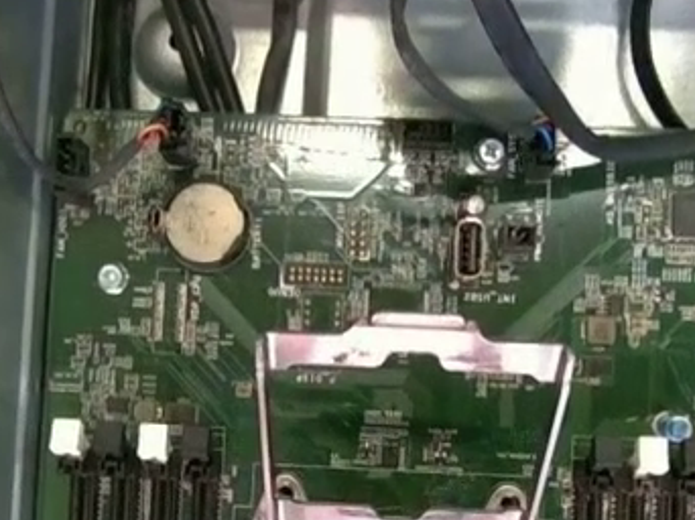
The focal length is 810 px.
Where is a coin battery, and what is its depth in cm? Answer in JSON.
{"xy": [200, 224], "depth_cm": 20.1}
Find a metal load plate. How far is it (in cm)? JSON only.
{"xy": [415, 342], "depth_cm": 15.3}
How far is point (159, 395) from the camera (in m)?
0.205
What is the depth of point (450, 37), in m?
0.222
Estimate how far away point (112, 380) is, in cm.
20.5
